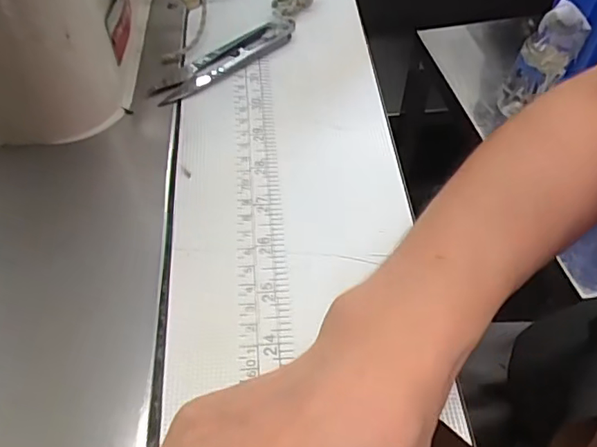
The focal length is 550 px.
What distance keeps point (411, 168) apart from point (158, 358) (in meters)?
0.871

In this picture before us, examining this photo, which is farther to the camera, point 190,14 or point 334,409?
point 190,14

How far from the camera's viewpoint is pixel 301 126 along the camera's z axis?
0.318 meters

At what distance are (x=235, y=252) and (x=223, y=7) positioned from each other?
207mm

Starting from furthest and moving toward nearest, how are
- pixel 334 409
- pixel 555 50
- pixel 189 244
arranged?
pixel 555 50, pixel 189 244, pixel 334 409

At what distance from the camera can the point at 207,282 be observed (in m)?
0.251

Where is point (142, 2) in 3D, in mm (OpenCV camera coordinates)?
(-109, -155, 385)

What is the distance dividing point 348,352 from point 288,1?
0.279 m

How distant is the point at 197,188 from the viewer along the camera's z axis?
0.283 meters

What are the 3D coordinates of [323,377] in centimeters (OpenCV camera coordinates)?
(0.8, 4.8, 17.2)

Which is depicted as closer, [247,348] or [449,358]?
[449,358]

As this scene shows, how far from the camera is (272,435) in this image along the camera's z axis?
0.158 metres

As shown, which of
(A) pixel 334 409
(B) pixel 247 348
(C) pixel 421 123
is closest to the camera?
(A) pixel 334 409

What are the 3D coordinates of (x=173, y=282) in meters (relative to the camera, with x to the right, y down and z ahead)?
(-0.056, 0.027, 0.249)

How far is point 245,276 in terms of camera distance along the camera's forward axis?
25.4 cm

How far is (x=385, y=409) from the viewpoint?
0.163 meters

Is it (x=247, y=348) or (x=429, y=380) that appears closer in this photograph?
(x=429, y=380)

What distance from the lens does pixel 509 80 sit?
2.253 feet

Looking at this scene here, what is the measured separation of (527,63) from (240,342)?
581mm

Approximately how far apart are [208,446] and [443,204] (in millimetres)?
137

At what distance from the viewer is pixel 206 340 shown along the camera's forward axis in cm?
23.4

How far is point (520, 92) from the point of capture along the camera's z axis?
0.689 metres

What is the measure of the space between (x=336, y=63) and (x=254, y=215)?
0.140 metres
